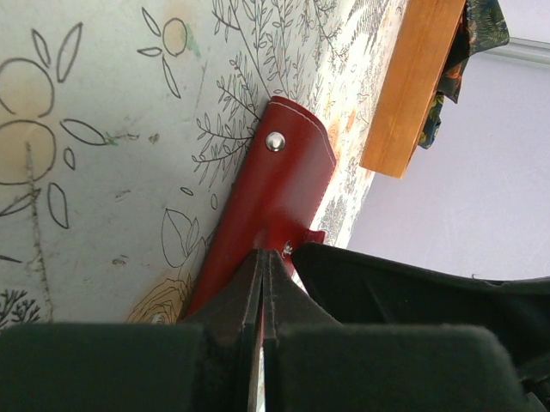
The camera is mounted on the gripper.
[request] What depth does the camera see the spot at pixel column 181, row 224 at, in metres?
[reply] Around 0.112 metres.
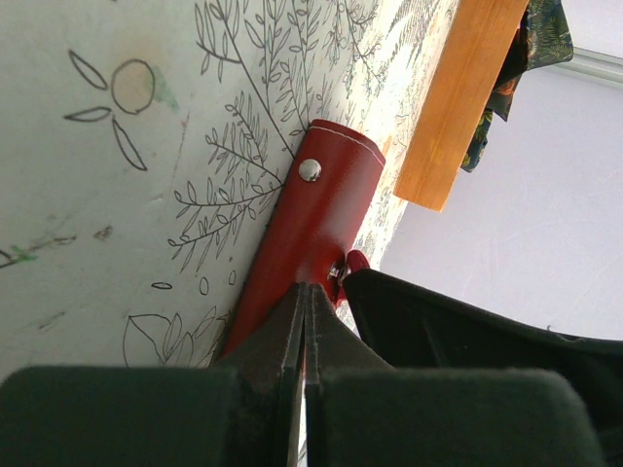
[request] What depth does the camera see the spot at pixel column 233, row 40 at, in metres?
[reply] Around 0.078 metres.
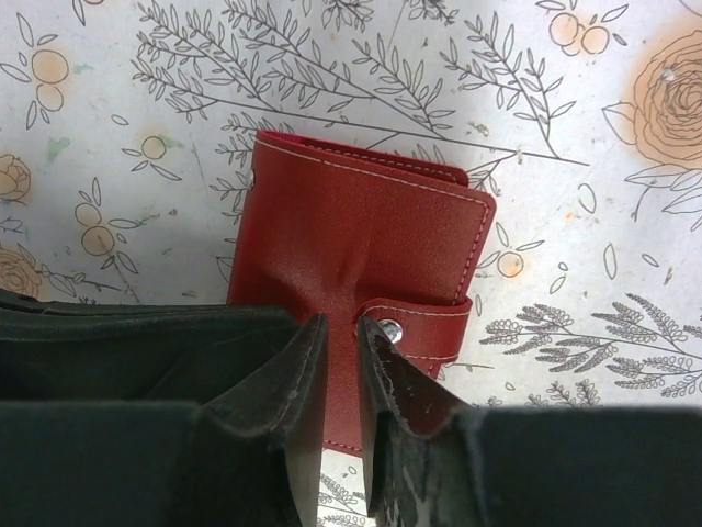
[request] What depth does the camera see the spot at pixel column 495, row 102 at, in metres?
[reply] Around 0.156 metres.
